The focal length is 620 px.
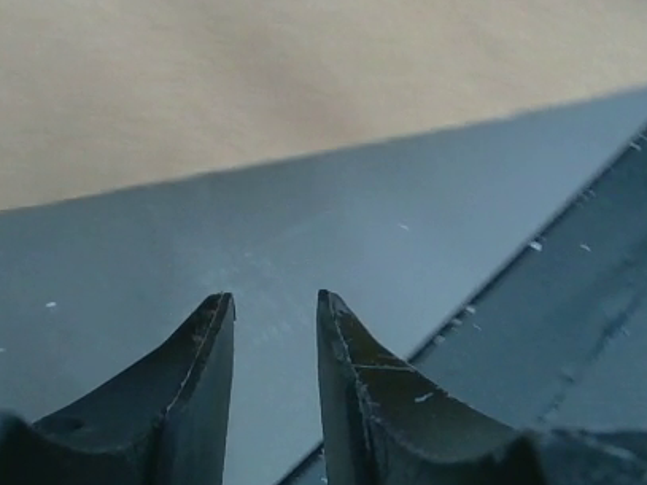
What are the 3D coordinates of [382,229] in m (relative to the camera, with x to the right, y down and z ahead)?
(0.025, -0.006, 0.274)

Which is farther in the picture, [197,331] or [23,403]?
[23,403]

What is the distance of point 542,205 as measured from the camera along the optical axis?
32.4 cm

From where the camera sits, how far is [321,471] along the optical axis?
0.243 meters

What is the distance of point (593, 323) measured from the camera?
32.5 cm

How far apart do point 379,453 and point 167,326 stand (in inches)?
6.77

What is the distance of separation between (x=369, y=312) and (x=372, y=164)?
0.065 meters

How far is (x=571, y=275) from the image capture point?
0.324 metres

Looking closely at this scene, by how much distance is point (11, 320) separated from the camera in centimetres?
19.7

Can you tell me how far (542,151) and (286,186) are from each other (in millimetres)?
151

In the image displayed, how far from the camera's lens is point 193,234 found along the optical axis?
0.232 m

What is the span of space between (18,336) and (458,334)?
18.2 centimetres

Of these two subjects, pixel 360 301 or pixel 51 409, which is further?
pixel 360 301

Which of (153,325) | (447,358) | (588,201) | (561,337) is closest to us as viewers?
(153,325)

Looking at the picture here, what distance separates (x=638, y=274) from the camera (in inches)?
13.66

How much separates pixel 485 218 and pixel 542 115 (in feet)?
0.251

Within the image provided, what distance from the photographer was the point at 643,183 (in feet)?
1.189

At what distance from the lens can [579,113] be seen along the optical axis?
13.77 inches

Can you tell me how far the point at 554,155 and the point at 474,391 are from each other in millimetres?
134

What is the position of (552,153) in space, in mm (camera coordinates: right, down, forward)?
(119, -47, 333)

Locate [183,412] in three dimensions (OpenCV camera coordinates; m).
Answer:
(-0.018, 0.022, 0.078)

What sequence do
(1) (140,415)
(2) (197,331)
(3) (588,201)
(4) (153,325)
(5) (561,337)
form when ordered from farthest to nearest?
(3) (588,201)
(5) (561,337)
(4) (153,325)
(2) (197,331)
(1) (140,415)

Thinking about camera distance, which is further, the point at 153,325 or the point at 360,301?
the point at 360,301
